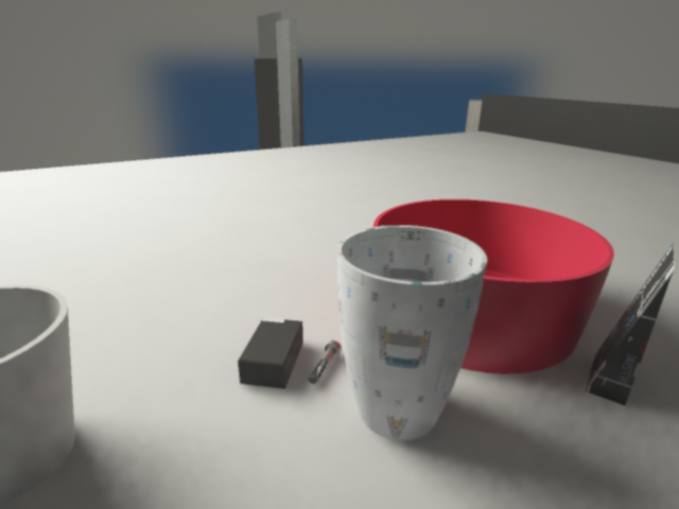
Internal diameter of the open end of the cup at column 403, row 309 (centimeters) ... 6.8 centimetres
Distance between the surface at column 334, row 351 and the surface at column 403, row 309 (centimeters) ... 11.8 centimetres
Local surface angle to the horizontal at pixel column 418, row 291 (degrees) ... 89°
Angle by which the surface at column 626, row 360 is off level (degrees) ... 90°
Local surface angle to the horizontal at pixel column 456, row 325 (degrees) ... 87°
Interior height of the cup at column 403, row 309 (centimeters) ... 9.5 centimetres
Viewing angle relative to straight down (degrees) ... 66°
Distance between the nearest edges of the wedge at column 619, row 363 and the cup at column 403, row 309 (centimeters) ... 9.4 centimetres
